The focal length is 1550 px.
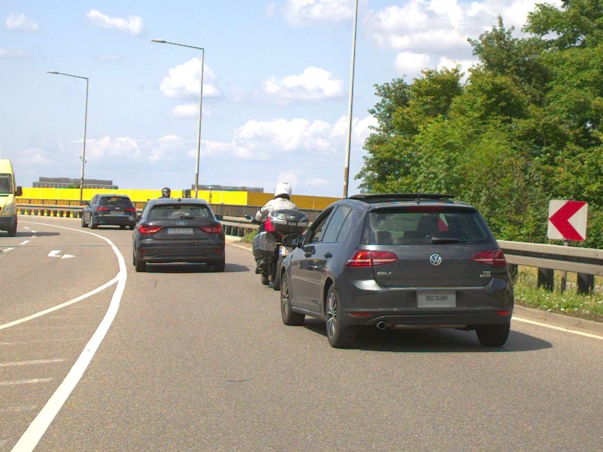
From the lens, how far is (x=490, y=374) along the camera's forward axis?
43.2ft

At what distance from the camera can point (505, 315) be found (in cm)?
1404

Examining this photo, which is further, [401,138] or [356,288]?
[401,138]

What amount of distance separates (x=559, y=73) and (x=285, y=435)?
3972cm

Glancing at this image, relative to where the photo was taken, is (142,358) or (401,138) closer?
(142,358)

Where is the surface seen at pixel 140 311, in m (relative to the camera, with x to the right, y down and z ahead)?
(-2.06, 1.08, 19.68)

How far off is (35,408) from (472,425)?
3.03m

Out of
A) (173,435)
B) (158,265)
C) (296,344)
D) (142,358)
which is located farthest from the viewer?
(158,265)

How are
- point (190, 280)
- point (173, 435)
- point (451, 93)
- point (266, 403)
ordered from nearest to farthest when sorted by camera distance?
point (173, 435) < point (266, 403) < point (190, 280) < point (451, 93)

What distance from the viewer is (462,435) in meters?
9.88

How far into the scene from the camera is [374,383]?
1239 cm

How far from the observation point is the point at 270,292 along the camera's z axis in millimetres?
23603

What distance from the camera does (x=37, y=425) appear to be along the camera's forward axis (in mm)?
9957

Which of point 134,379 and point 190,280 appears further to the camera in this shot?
point 190,280

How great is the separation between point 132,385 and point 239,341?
388 centimetres

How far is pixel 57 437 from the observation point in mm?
9562

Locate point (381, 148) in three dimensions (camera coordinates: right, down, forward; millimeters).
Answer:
(2562, -2473, 50108)

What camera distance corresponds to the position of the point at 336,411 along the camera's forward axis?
1074cm

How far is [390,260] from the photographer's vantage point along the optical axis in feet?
45.7

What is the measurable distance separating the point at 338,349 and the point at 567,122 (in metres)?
30.1

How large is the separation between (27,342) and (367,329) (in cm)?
354

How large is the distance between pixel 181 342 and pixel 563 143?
3269 cm

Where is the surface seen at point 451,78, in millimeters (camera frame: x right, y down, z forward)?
(4603, -4478, 47664)
